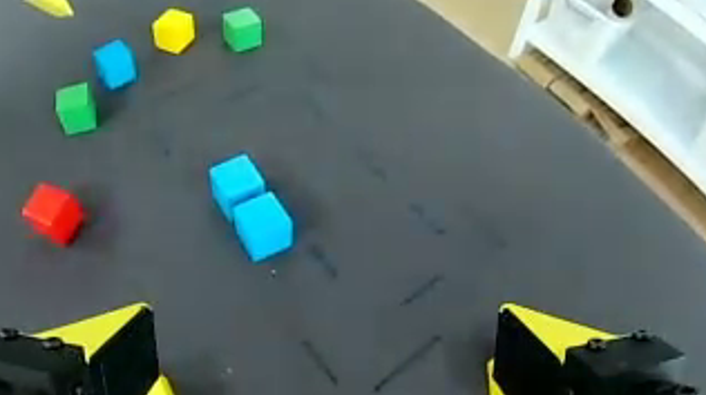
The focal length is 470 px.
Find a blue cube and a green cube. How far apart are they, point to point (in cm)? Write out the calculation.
Blue cube: pixel (262, 219), depth ≈ 30.2 cm
Green cube: pixel (242, 23), depth ≈ 44.3 cm
Offset across the image ≈ 17.5 cm
Depth offset = 44.3 − 30.2 = 14.1 cm
Distance = √(offset across the image² + depth offset²) = √(17.5² + 14.1²) = 22.5 cm
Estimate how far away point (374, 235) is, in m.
0.336
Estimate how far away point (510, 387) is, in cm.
9.7
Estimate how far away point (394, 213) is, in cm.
35.1
